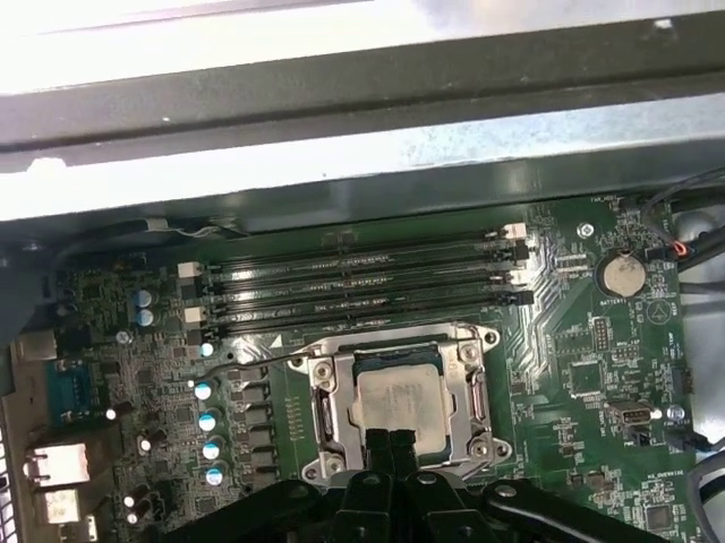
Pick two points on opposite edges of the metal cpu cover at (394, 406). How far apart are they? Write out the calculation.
Actual size ≈ 8.1 cm
Edges: (314, 414), (486, 397)
Size in the image = √((486 - 314)² + (414 - 397)²) = 173 px
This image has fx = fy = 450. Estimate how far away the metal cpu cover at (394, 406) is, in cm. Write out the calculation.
Depth = focal length · actual size / size in the image = 450 · 8.1 / 173 = 21.1 cm
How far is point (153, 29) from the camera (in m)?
0.237
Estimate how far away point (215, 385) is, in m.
0.216
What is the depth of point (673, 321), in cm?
21.9
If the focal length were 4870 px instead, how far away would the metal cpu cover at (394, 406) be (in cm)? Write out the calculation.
Depth = focal length · actual size / size in the image = 4870 · 8.1 / 173 = 228.0 cm
